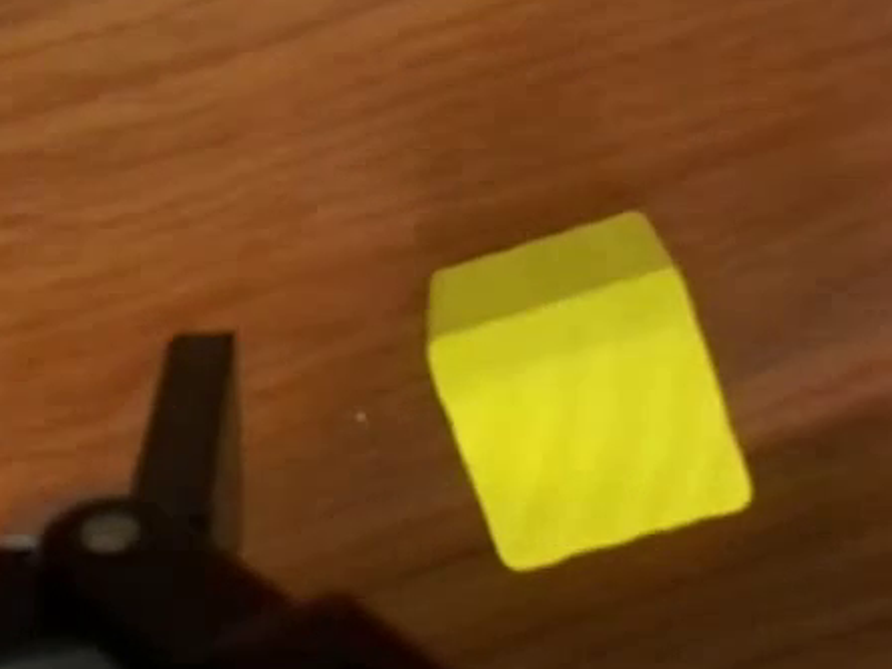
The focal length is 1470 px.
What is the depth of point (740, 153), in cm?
19.0
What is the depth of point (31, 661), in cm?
11.1
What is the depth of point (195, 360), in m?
0.148
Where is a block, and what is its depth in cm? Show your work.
Location: (567, 342)
Opposite edges: (452, 432), (707, 353)
Size in pixels = √((707 − 452)² + (432 − 353)²) = 267 px
Actual size ≈ 2.9 cm
Depth = focal length × actual size ÷ size in pixels = 1470 × 2.9 ÷ 267 = 16.0 cm
